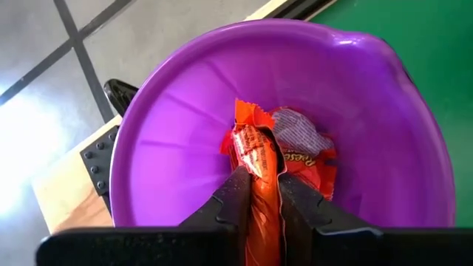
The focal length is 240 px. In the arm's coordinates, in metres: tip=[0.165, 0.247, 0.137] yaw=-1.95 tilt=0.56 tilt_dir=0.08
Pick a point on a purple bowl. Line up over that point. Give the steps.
Purple bowl: at (275, 63)
Where the gripper would land: (260, 176)
Gap right in the image ~ 0.005 m
Gap up in the image ~ 0.068 m
Image right, in the arm's axes = (cos(yaw), sin(yaw)) = (cos(-1.95), sin(-1.95)) = (-0.370, -0.929)
Image up, in the arm's axes = (-sin(yaw), cos(yaw)) = (0.929, -0.370)
Move = gap right * image right + gap up * image up = 0.005 * (-0.370, -0.929) + 0.068 * (0.929, -0.370) = (0.061, -0.030) m
Goal = tip + move = (0.165, 0.247) + (0.061, -0.030) = (0.226, 0.217) m
Length of the move = sqrt(0.061**2 + (-0.030)**2) = 0.068 m
Lined up already (within 0.02 m)? 0.068 >= 0.02, so no
